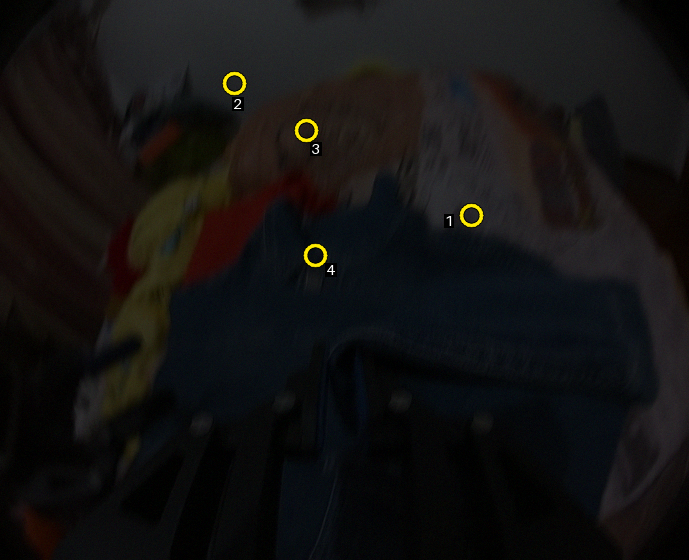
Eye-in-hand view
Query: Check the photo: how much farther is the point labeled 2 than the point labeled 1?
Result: The point labeled 2 sits 35.3 inches further back.
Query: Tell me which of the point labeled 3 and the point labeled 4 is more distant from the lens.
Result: The point labeled 3 is deeper.
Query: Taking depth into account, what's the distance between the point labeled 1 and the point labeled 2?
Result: I'd say 62.5 inches.
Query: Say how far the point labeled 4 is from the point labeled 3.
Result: Somewhere around 13.5 inches.
